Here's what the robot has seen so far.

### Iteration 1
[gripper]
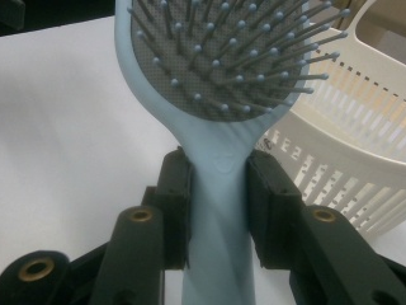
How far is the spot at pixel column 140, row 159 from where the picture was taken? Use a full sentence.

The distance from the camera to the spot at pixel column 140, row 159 is 25.0 cm.

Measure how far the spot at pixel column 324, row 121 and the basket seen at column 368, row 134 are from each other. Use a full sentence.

The Euclidean distance from the spot at pixel column 324, row 121 to the basket seen at column 368, row 134 measures 4.4 cm.

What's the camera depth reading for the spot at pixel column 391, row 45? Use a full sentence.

In this image, the depth of the spot at pixel column 391, row 45 is roughly 182.1 cm.


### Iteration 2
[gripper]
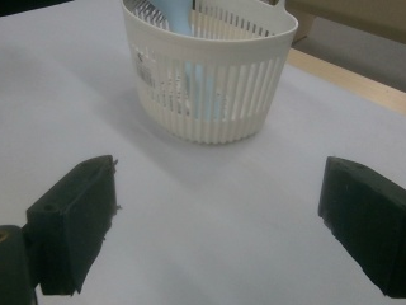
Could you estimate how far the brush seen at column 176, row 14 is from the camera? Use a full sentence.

From where the picture was taken, the brush seen at column 176, row 14 is about 24.1 cm away.

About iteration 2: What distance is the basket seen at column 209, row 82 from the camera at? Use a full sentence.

Seen from the camera, the basket seen at column 209, row 82 lies at a depth of 20.7 cm.

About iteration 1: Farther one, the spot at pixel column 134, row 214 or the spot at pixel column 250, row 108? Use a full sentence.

Looking at the spot at pixel column 134, row 214 and the spot at pixel column 250, row 108, the one further back is the spot at pixel column 250, row 108.

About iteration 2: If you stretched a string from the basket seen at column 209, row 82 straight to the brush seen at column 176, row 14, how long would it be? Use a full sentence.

The Euclidean distance from the basket seen at column 209, row 82 to the brush seen at column 176, row 14 measures 8.0 cm.

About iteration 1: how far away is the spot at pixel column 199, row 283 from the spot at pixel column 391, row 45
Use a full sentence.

Measured point to point, the spot at pixel column 391, row 45 and the spot at pixel column 199, row 283 are 224.5 cm apart.

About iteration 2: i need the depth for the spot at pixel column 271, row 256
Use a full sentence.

The range from the camera to the spot at pixel column 271, row 256 is 19.0 cm.

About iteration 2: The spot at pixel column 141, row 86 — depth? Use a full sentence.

The camera sees the spot at pixel column 141, row 86 at a depth of 25.5 cm.

